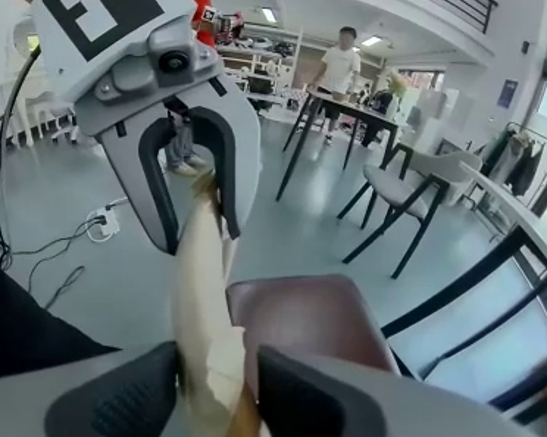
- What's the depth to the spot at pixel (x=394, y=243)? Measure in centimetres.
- 158.5 cm
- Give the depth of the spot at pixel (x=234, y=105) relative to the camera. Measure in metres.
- 0.138 m
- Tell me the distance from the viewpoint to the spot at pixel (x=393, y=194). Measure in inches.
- 43.3 in
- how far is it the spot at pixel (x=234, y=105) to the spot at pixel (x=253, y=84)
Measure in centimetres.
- 478.1 cm
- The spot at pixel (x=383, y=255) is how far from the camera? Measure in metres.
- 1.436 m
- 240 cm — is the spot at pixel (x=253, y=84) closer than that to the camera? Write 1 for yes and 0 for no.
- 0
